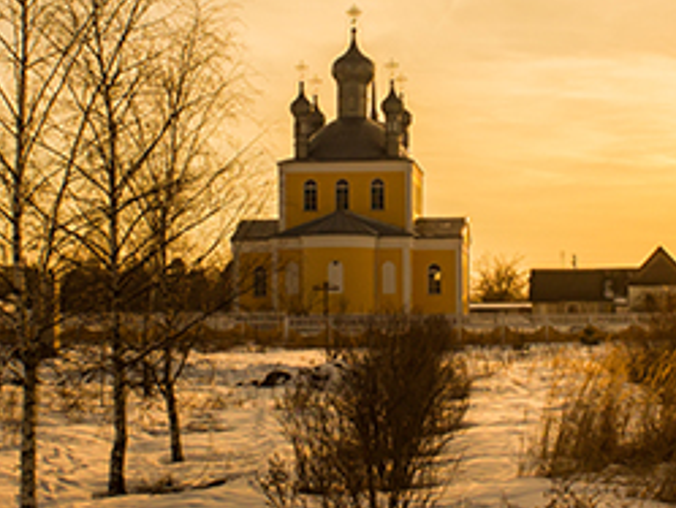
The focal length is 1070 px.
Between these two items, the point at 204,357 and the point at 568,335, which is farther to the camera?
the point at 568,335

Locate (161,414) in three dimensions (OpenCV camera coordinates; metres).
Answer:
(-2.80, 2.54, 17.65)

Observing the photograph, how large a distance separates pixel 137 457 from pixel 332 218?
35.6m

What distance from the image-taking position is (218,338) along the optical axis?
3306 centimetres

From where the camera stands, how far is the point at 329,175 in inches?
2034

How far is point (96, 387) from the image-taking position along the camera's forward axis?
2093 cm

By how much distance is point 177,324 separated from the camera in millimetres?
13104

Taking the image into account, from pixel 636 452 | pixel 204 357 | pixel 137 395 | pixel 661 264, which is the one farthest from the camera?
pixel 661 264

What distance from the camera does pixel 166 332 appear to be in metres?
11.9

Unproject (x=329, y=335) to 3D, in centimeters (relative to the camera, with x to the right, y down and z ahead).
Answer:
(-21, 229, 3085)

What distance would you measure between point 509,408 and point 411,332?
5.30 meters

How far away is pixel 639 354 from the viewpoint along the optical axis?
17.3 metres

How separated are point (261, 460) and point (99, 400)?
6696 millimetres

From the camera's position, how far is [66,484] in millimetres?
11442

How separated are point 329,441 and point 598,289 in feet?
227

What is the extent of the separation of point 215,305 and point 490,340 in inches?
942

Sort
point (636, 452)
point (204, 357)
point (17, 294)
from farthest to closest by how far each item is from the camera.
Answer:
point (204, 357), point (636, 452), point (17, 294)

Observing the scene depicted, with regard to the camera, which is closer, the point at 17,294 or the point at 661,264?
the point at 17,294

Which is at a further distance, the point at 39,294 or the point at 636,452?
the point at 636,452

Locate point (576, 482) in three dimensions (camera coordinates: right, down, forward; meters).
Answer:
(2.17, 2.06, 9.88)

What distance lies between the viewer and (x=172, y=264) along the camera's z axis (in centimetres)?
1277

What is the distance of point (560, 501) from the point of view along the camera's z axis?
8584mm

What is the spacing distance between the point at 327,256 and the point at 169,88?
35860mm
